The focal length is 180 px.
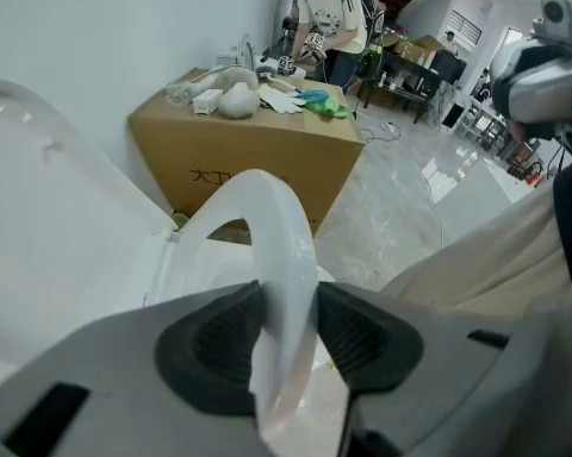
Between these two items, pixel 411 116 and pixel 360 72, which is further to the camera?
pixel 411 116

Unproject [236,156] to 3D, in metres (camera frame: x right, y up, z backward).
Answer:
(-0.160, 0.228, -0.531)

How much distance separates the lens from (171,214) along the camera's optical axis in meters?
0.870

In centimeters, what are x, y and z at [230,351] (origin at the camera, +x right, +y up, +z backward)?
(-2.5, -5.8, -7.5)

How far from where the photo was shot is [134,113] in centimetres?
41.7

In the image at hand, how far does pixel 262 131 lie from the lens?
0.453m

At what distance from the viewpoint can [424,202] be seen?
127.4cm

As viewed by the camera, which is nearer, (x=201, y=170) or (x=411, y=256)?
(x=201, y=170)

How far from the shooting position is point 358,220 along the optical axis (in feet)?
3.659

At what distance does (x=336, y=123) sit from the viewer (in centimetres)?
51.6

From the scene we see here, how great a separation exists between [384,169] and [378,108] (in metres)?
1.570

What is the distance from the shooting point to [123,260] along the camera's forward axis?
0.318m

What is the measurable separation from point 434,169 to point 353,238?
4.860ft

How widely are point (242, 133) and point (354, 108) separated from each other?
2.311 m

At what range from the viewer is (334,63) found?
0.911m

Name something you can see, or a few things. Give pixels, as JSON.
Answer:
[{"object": "white seat ring", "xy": [274, 239]}, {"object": "lid", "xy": [11, 214]}]

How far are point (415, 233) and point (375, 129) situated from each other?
1.404 m

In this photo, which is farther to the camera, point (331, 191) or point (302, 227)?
point (331, 191)
